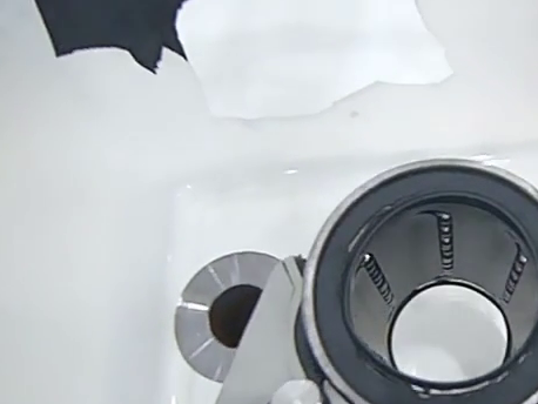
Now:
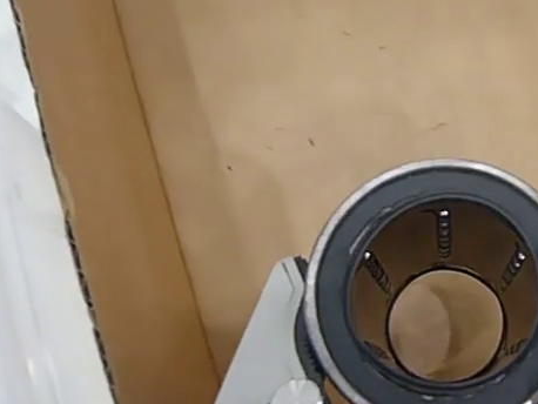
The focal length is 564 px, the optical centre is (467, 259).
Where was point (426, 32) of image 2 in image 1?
out of view
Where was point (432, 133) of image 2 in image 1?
out of view
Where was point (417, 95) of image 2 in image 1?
out of view
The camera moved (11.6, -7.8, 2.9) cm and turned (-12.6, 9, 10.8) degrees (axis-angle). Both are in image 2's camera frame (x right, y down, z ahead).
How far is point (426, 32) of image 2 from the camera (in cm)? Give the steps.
Same point in image 1: out of view, so can't triangulate
Estimated depth ≈ 19.8 cm
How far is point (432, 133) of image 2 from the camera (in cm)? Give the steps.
Same point in image 1: out of view, so can't triangulate
Estimated depth ≈ 19.5 cm
